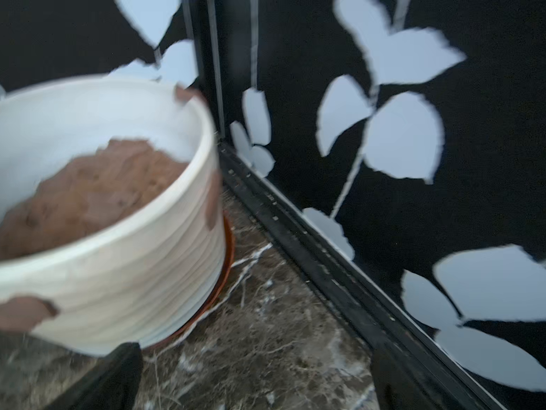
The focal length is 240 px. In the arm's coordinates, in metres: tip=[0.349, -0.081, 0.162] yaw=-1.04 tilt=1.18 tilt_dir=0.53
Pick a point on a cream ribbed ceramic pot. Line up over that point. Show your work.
Cream ribbed ceramic pot: at (128, 281)
Spot straight below the gripper: (255, 400)
Error right in the image: about -0.074 m
Error up in the image: about 0.039 m
Image right, in the arm's axes = (cos(yaw), sin(yaw)) = (cos(-1.04), sin(-1.04)) = (0.506, -0.862)
Image up, in the arm's axes = (-sin(yaw), cos(yaw)) = (0.862, 0.506)
Move = error right * image right + error up * image up = -0.074 * (0.506, -0.862) + 0.039 * (0.862, 0.506) = (-0.004, 0.084) m
Target = tip + move = (0.349, -0.081) + (-0.004, 0.084) = (0.345, 0.003) m
Length of the move = sqrt((-0.004)^2 + 0.084^2) = 0.084 m
Lined up to begin with (within 0.02 m)? 0.084 >= 0.02, so no
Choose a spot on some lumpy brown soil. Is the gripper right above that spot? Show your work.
Lumpy brown soil: at (107, 183)
Spot straight below the gripper: (255, 400)
Error right in the image: about -0.136 m
Error up in the image: about 0.138 m
Image right, in the arm's axes = (cos(yaw), sin(yaw)) = (cos(-1.04), sin(-1.04)) = (0.506, -0.862)
Image up, in the arm's axes = (-sin(yaw), cos(yaw)) = (0.862, 0.506)
Move = error right * image right + error up * image up = -0.136 * (0.506, -0.862) + 0.138 * (0.862, 0.506) = (0.050, 0.187) m
Target = tip + move = (0.349, -0.081) + (0.050, 0.187) = (0.399, 0.106) m
Length of the move = sqrt(0.050^2 + 0.187^2) = 0.194 m
Lined up (within 0.02 m)? 0.194 >= 0.02, so no
